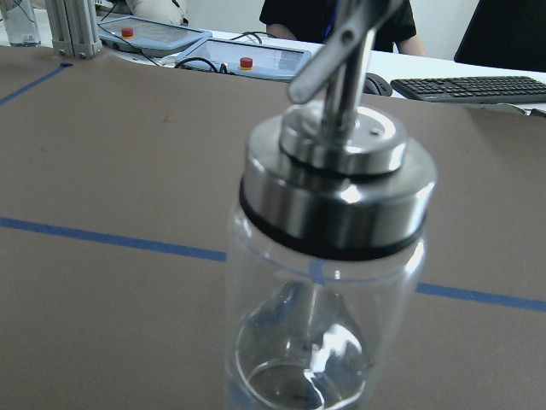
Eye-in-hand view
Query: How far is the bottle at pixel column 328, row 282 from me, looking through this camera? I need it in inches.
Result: About 4.6in from the camera.
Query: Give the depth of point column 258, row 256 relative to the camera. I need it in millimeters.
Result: About 114mm.
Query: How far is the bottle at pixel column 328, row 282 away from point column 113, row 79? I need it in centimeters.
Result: roughly 55.9cm
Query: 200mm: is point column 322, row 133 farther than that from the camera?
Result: No.
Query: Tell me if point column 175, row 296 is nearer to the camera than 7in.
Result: No.
